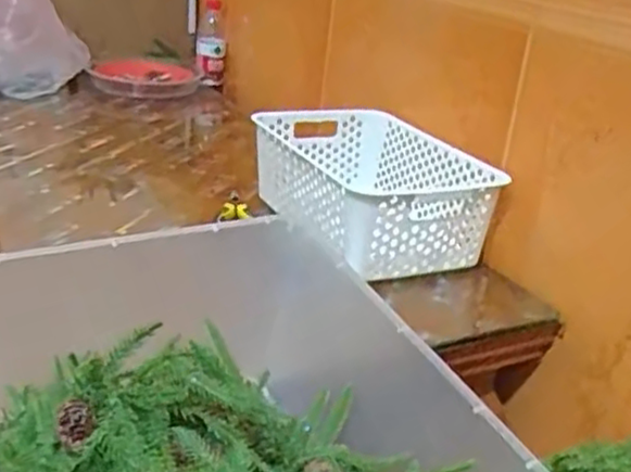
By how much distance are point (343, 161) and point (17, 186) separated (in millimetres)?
469

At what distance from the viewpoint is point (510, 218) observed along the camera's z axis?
2.998 feet

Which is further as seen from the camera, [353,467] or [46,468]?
[353,467]

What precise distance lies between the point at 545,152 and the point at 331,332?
13.47 inches

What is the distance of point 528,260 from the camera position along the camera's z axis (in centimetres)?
89.1

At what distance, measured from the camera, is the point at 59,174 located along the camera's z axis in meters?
1.128

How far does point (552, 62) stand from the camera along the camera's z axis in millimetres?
810

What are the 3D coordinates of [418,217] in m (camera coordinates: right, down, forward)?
(0.111, -0.020, 0.811)

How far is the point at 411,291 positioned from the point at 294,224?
0.278 meters

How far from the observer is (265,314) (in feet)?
2.133

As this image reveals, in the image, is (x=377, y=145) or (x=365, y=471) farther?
(x=377, y=145)

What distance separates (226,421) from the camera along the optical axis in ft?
1.442

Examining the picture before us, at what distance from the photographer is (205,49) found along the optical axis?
1.771 m

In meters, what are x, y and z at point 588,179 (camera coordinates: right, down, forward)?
(0.292, -0.061, 0.808)

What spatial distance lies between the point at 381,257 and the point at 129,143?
668 mm

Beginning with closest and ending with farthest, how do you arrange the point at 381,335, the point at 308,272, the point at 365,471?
the point at 365,471, the point at 308,272, the point at 381,335

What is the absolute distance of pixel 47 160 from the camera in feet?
3.769

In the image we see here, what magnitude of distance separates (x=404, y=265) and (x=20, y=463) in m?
0.506

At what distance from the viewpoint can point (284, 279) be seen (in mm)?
634

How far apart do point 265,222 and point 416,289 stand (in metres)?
0.314

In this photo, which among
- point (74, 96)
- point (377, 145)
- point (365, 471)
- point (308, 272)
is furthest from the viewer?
point (74, 96)

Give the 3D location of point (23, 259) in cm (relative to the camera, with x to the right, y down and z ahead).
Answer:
(-19.2, 1.6, 49.4)

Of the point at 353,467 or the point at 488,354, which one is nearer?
the point at 353,467
